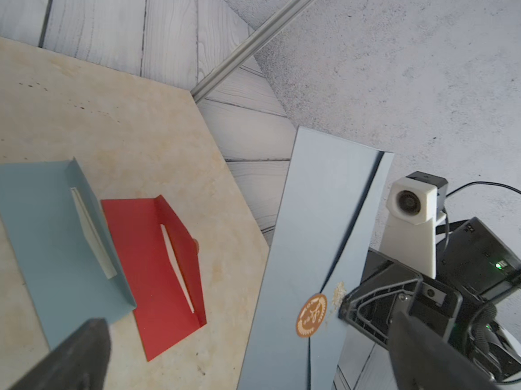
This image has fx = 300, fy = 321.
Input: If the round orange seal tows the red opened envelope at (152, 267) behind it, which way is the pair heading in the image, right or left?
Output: right
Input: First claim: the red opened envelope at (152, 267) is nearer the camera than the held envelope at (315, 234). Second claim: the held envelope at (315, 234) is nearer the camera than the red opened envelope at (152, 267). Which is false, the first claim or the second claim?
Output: the first claim
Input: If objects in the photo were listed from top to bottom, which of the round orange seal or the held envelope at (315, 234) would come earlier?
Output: the held envelope
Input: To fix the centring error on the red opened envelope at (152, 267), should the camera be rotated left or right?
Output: left
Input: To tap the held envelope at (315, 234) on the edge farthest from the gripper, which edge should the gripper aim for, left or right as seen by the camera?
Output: right
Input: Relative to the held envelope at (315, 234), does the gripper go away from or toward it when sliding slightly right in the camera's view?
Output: toward
